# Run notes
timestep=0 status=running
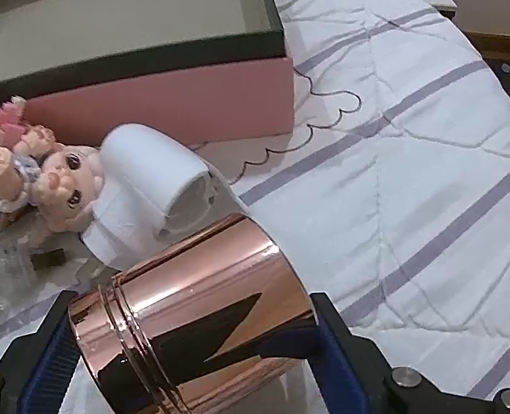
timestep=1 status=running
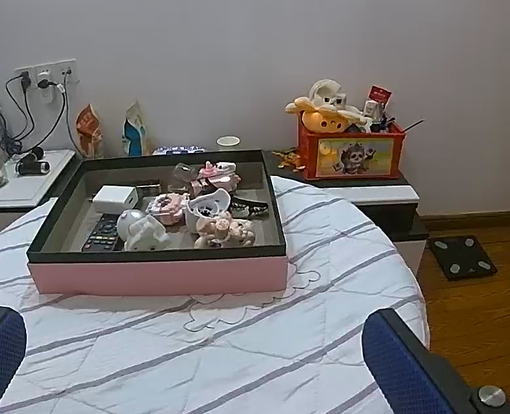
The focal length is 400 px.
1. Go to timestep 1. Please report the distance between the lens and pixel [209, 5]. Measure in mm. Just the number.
1194
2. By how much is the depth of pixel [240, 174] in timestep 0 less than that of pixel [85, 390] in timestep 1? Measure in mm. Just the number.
118
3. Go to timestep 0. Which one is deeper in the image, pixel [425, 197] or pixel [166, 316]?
pixel [425, 197]
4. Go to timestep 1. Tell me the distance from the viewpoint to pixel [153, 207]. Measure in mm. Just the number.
519
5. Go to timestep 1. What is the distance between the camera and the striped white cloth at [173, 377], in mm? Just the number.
328
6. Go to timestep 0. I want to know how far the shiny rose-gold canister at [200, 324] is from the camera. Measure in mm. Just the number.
84
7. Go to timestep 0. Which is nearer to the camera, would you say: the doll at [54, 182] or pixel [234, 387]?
pixel [234, 387]
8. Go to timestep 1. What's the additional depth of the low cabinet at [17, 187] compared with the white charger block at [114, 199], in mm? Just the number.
666
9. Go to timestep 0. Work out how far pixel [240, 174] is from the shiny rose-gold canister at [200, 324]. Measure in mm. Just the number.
113
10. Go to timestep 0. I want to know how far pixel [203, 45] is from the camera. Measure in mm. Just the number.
157
